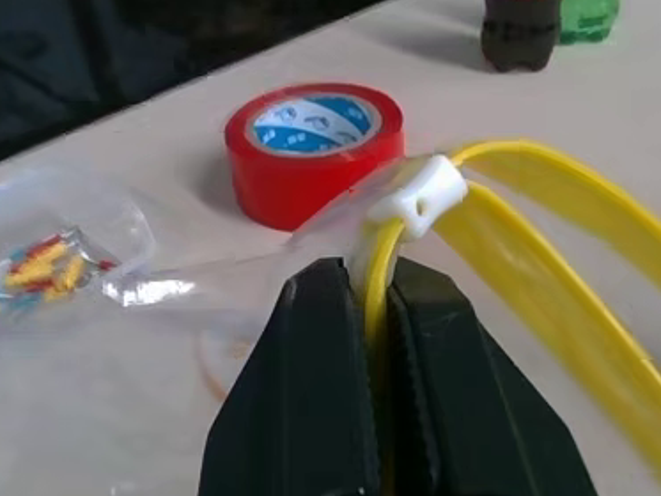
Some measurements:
Prompt: Determine the distance from pixel (x=169, y=273) to pixel (x=227, y=87). In centimetres, please.
Response: Straight line: 24.5 cm.

Prompt: What's the as-the-crow-flies distance from pixel (x=349, y=372) to pixel (x=201, y=174) in centimetres?
Response: Around 41.3 cm, point to point.

Prompt: What's the camera depth reading for pixel (x=36, y=266) in centimetres?
Response: Maybe 38.0 cm.

Prompt: I'm wondering how far pixel (x=36, y=266) is from pixel (x=497, y=362). In centimetres, please.
Response: About 35.8 cm apart.

Prompt: Compared to pixel (x=497, y=362), how much farther from the lens is pixel (x=227, y=87) in centimetres?
Response: Around 50.7 cm, I think.

